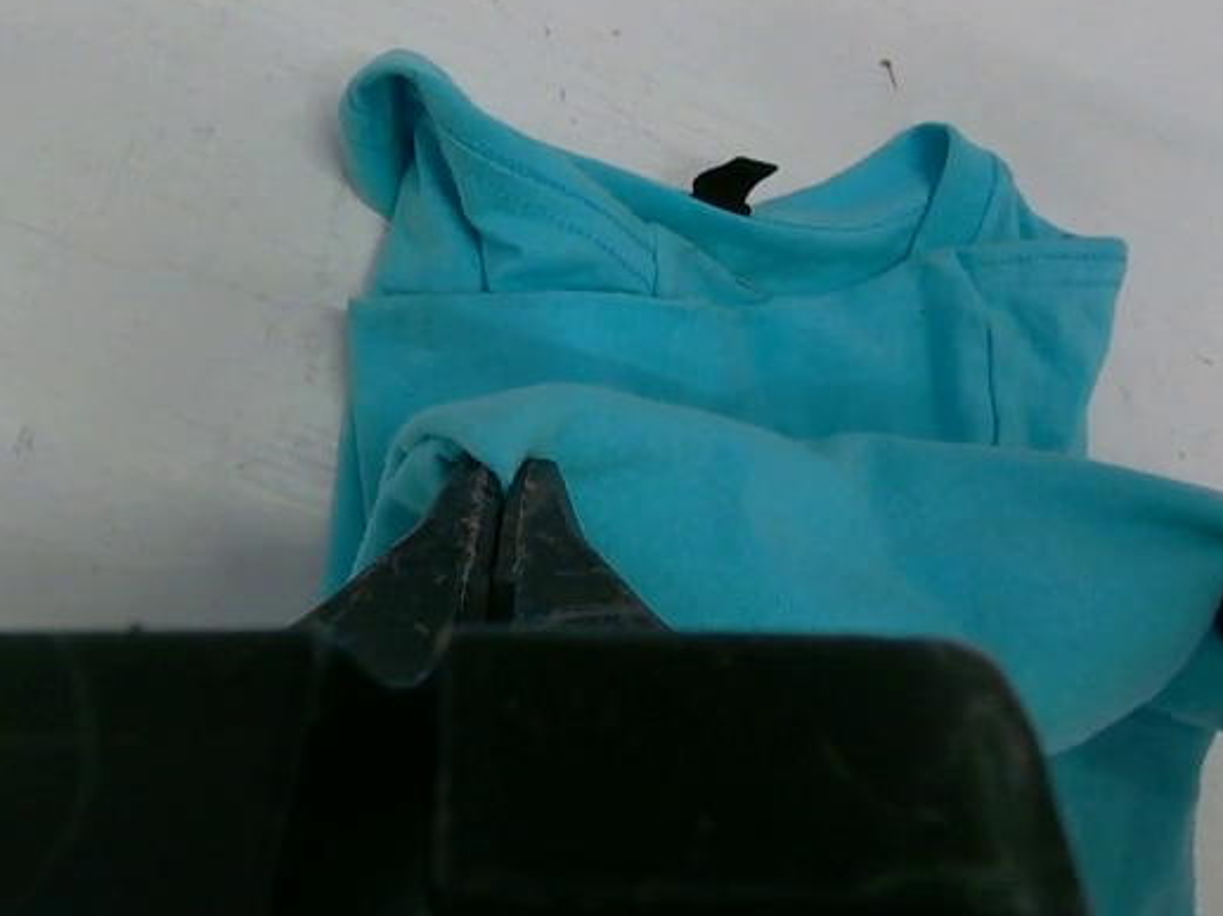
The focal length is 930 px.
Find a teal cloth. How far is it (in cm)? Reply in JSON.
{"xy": [805, 408], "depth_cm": 24.3}
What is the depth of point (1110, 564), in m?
0.174
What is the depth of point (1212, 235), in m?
0.310
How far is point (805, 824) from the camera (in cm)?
3.1
